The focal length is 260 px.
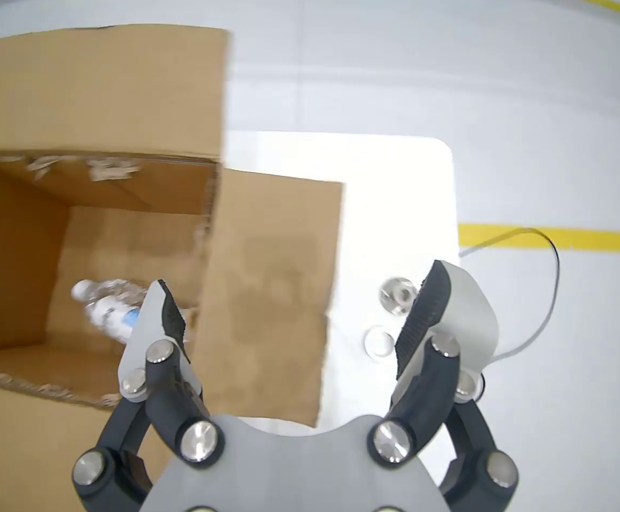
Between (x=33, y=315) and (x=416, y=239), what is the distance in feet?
1.899

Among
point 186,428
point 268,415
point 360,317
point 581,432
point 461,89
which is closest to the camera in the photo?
point 186,428

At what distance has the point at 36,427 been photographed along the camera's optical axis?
0.673ft

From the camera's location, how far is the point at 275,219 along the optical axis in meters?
0.247

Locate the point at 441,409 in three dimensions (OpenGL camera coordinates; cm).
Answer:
(3.3, -3.9, -6.4)

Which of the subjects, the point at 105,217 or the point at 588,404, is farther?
the point at 588,404

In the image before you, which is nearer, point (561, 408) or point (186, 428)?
point (186, 428)

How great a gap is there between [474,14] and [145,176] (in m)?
1.897

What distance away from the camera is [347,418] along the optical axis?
36.3 centimetres

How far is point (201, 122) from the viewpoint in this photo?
24.1 cm

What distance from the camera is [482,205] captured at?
1027mm

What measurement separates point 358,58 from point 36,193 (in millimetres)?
1312

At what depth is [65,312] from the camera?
37.5 centimetres

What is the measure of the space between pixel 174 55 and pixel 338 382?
1.416ft

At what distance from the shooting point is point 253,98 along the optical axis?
1079mm

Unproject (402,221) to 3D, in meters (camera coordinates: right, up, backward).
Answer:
(0.146, 0.051, -0.408)

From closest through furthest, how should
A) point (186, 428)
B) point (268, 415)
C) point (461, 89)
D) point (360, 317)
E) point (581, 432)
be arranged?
1. point (186, 428)
2. point (268, 415)
3. point (360, 317)
4. point (581, 432)
5. point (461, 89)

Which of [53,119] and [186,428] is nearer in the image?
[186,428]

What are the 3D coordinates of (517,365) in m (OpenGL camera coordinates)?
(0.764, -0.408, -0.924)

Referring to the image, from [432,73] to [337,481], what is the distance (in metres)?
1.524

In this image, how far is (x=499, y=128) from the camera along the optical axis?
1.102 meters

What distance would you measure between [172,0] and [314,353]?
6.044ft

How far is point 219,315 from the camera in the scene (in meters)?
0.233
